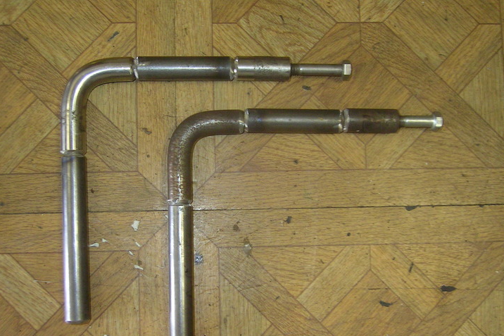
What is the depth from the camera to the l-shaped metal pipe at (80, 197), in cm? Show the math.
Edges: (68, 323), (348, 61)
Real size across the line of sight ≈ 39.2 cm
Apparent size = √((348 − 68)² + (323 − 61)²) = 383 px
Focal length ≈ 590 px
Distance from the camera = focal length × real size ÷ apparent size = 590 × 39.2 ÷ 383 = 60.4 cm
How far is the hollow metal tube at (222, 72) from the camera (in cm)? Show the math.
Edges: (67, 322), (347, 63)
Real size across the line of sight ≈ 39.0 cm
Apparent size = √((347 − 67)² + (322 − 63)²) = 381 px
Distance from the camera = focal length × real size ÷ apparent size = 590 × 39.0 ÷ 381 = 60.4 cm
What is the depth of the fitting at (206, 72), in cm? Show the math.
Edges: (68, 323), (349, 62)
Real size across the line of sight ≈ 39.3 cm
Apparent size = √((349 − 68)² + (323 − 62)²) = 384 px
Distance from the camera = focal length × real size ÷ apparent size = 590 × 39.3 ÷ 384 = 60.4 cm
